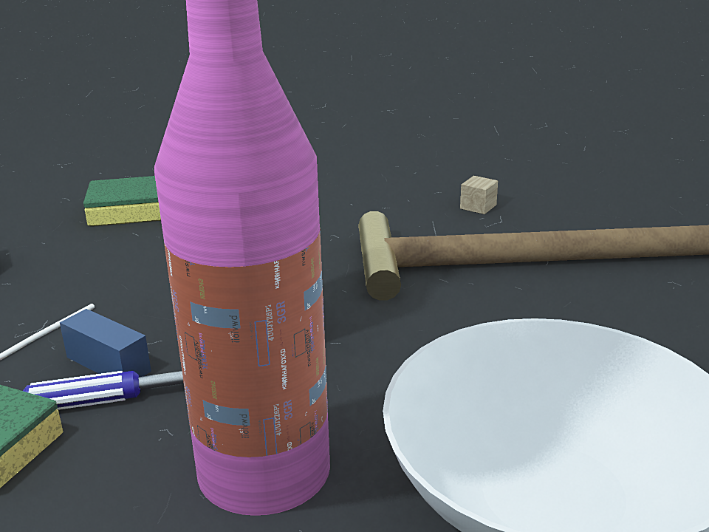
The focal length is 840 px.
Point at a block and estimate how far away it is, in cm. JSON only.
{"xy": [478, 194], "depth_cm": 77.8}
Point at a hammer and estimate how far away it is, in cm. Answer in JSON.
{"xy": [512, 248], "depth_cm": 68.0}
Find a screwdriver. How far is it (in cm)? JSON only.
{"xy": [100, 388], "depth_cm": 52.7}
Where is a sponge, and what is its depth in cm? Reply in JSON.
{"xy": [122, 201], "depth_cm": 76.9}
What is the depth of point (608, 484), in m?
0.46
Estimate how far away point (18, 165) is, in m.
0.93
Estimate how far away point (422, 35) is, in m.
1.46
